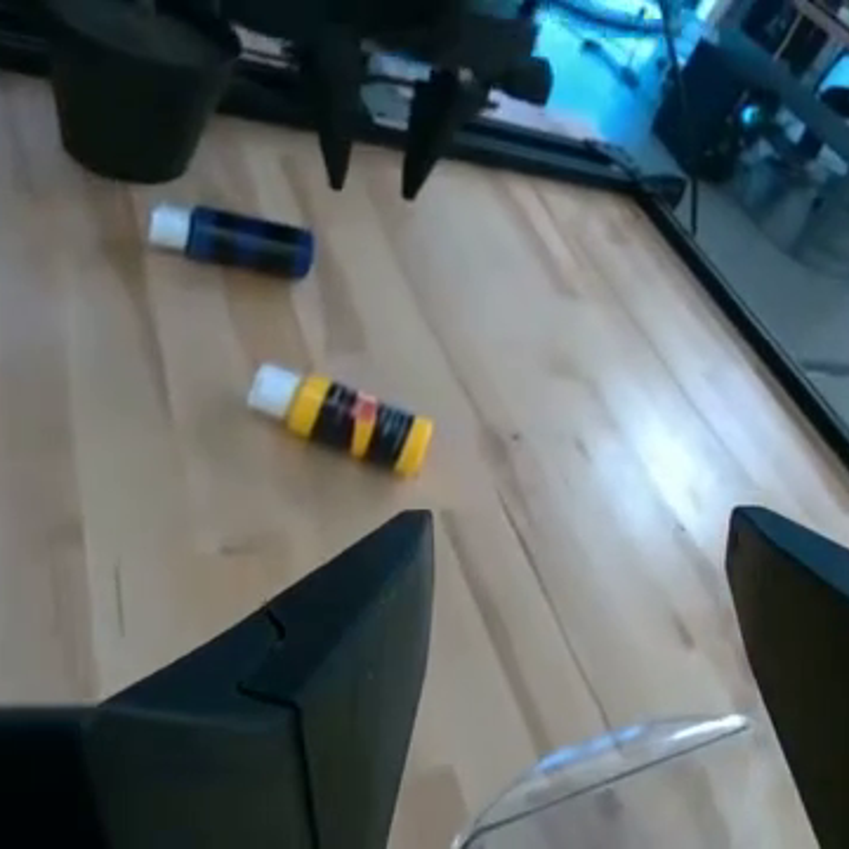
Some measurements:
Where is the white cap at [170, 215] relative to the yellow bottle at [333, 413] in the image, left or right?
left

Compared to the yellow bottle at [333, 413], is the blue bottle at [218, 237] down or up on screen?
up

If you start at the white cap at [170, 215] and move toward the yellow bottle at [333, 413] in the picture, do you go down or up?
down

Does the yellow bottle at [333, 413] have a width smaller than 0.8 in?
No

